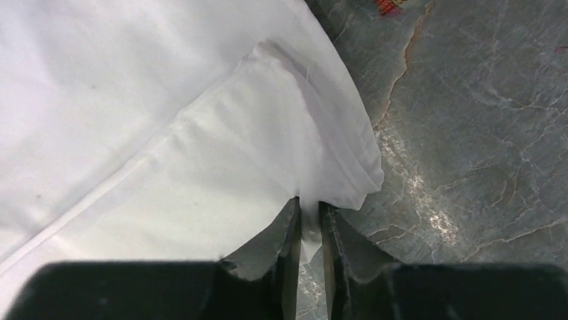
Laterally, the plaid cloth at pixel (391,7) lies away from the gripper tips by 2.5 cm right.
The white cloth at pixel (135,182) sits 8.6 cm from the gripper's fingertips.
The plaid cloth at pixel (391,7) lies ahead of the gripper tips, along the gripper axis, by 1.8 cm.
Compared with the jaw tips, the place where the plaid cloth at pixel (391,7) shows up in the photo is higher.
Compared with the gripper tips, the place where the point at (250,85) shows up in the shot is higher.
